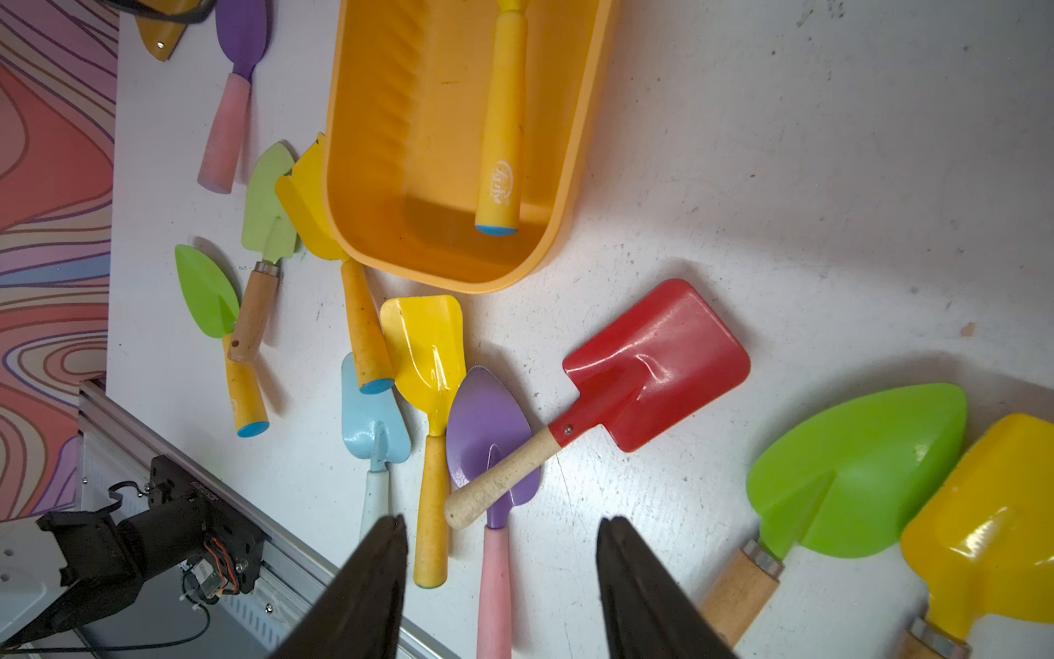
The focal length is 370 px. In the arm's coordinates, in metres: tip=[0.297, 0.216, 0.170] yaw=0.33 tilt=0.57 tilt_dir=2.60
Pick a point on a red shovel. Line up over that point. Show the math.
Red shovel: pixel (656, 364)
Spot straight below the gripper: (603, 406)
Gap right in the picture ~ 0.032 m
Gap up in the picture ~ 0.027 m
Picture right, in the arm's axes = (cos(yaw), sin(yaw)) = (cos(0.33), sin(0.33)) = (0.946, 0.324)
Picture up, in the arm's axes = (-sin(yaw), cos(yaw)) = (-0.324, 0.946)
Move = gap right * picture right + gap up * picture up = 0.032 * (0.946, 0.324) + 0.027 * (-0.324, 0.946) = (0.022, 0.036) m
Target = tip + move = (0.297, 0.216) + (0.022, 0.036) = (0.319, 0.252) m
Length of the move = sqrt(0.022**2 + 0.036**2) = 0.042 m
Lined up before moving (within 0.02 m)? 0.042 >= 0.02, so no
